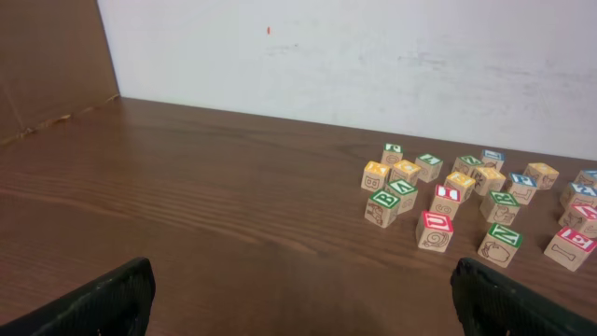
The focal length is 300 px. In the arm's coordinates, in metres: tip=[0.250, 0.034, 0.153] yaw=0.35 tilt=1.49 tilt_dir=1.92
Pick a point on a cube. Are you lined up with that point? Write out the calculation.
Cube: at (434, 231)
Where the gripper would land if it went straight down: below the image
Error right in the image ~ 0.153 m
Error up in the image ~ 0.178 m
Image right, in the arm's axes = (cos(yaw), sin(yaw)) = (cos(0.35), sin(0.35)) = (0.939, 0.343)
Image up, in the arm's axes = (-sin(yaw), cos(yaw)) = (-0.343, 0.939)
Move = error right * image right + error up * image up = 0.153 * (0.939, 0.343) + 0.178 * (-0.343, 0.939) = (0.083, 0.220) m
New position = tip + move = (0.250, 0.034) + (0.083, 0.220) = (0.333, 0.254) m
Length of the move = sqrt(0.083**2 + 0.220**2) = 0.235 m
Lined up (within 0.02 m)? 0.235 >= 0.02, so no
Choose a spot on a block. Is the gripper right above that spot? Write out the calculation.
Block: at (571, 246)
Where the gripper would land if it went straight down: below the image
Error right in the image ~ 0.296 m
Error up in the image ~ 0.167 m
Image right, in the arm's axes = (cos(yaw), sin(yaw)) = (cos(0.35), sin(0.35)) = (0.939, 0.343)
Image up, in the arm's axes = (-sin(yaw), cos(yaw)) = (-0.343, 0.939)
Move = error right * image right + error up * image up = 0.296 * (0.939, 0.343) + 0.167 * (-0.343, 0.939) = (0.221, 0.258) m
New position = tip + move = (0.250, 0.034) + (0.221, 0.258) = (0.471, 0.292) m
Length of the move = sqrt(0.221**2 + 0.258**2) = 0.340 m
Lined up (within 0.02 m)? 0.340 >= 0.02, so no
